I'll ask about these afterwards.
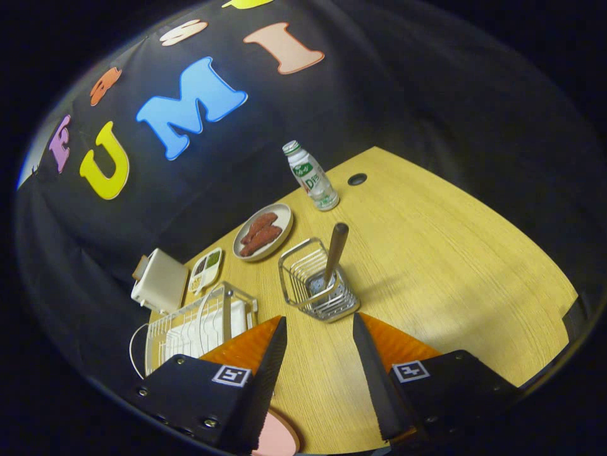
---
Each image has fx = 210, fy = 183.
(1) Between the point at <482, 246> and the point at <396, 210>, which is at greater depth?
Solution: point at <396, 210>
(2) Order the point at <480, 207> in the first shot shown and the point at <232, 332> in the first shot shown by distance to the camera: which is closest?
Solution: point at <480, 207> in the first shot shown
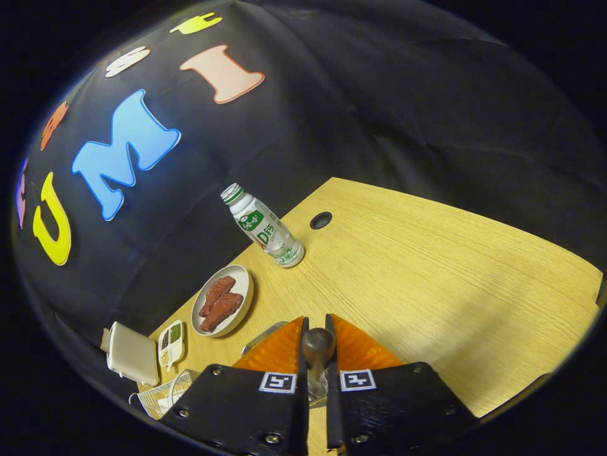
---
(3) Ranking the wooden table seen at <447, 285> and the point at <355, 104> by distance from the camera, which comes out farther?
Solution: point at <355, 104>
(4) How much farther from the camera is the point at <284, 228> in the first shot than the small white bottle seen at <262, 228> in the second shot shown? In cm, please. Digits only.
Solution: 20.3
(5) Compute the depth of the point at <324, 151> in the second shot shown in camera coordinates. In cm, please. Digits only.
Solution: 58.9
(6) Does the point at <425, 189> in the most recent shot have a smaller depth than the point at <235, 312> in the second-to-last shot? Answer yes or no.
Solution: No.
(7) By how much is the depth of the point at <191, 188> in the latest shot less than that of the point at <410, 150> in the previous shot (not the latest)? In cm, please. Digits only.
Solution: 17.4
